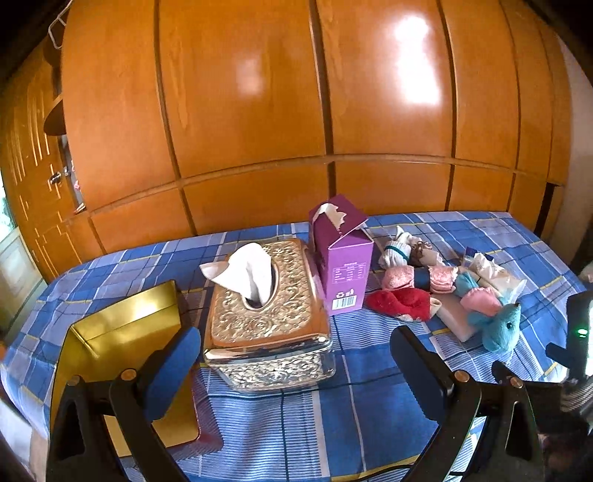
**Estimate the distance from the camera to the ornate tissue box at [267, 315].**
around 19.7 cm

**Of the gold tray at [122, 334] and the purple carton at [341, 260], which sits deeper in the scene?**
the gold tray

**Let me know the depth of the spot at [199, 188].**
around 52.1 cm

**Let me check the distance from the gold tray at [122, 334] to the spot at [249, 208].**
around 41.9 cm

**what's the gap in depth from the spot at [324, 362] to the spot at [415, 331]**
around 8.0 cm

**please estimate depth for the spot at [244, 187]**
around 53.4 cm

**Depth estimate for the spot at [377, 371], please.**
around 23.4 cm

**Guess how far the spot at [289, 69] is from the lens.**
around 37.7 cm

